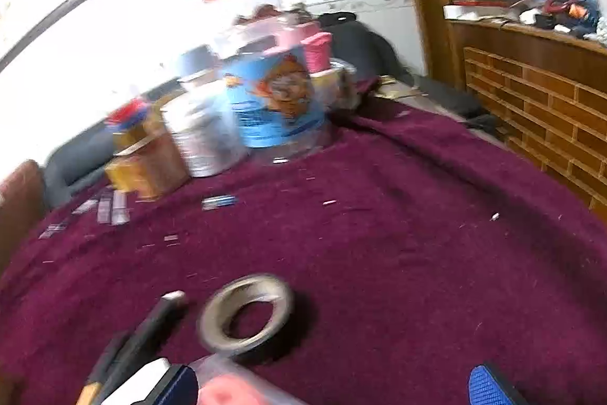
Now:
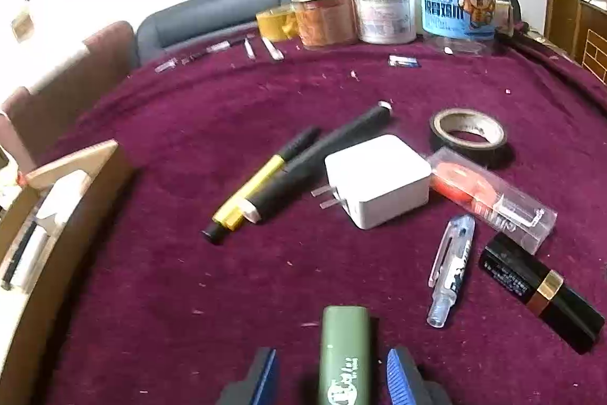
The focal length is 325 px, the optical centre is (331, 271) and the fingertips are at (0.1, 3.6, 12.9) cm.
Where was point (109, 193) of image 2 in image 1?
out of view
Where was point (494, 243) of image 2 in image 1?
out of view
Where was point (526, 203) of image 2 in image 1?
out of view
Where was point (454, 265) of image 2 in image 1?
out of view
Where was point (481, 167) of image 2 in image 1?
[253, 372]
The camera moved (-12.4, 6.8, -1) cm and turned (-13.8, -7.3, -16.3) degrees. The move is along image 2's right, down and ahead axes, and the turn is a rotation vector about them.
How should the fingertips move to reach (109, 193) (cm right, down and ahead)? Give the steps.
Match in image 1: out of view, so can't triangulate
Depth by eye ≈ 23.4 cm
Right of the camera ≈ -19.8 cm
Down from the camera ≈ -6.9 cm
From the fingertips = (right, down, depth) − fingertips = (-19.8, -6.9, 23.4) − (0.1, 3.6, 12.9) = (-19.9, -10.5, 10.5) cm
Would the fingertips close on that exact spot? no
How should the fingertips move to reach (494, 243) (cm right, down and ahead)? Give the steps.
Match in image 1: out of view, so can't triangulate
Depth by eye ≈ 14.5 cm
Right of the camera ≈ 8.0 cm
Down from the camera ≈ -1.4 cm
From the fingertips = (right, down, depth) − fingertips = (8.0, -1.4, 14.5) − (0.1, 3.6, 12.9) = (7.9, -5.0, 1.6) cm
Would the fingertips close on that exact spot? no
